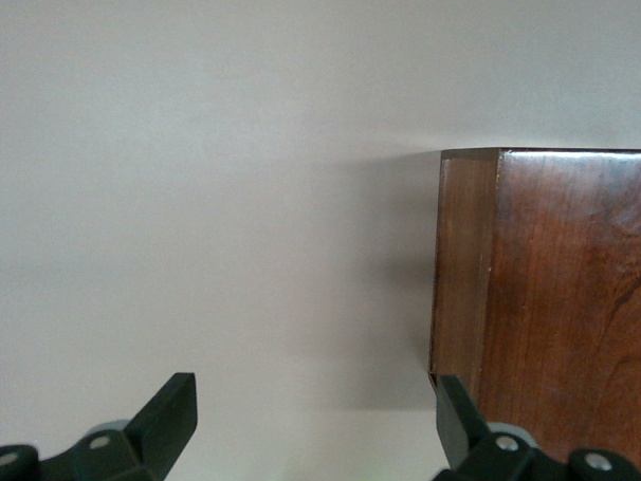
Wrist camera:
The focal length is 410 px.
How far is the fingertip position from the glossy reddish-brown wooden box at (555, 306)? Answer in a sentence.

Distance is 322 mm.

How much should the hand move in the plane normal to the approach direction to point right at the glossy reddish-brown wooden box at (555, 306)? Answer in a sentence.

Go 220 mm right and 22 mm down.

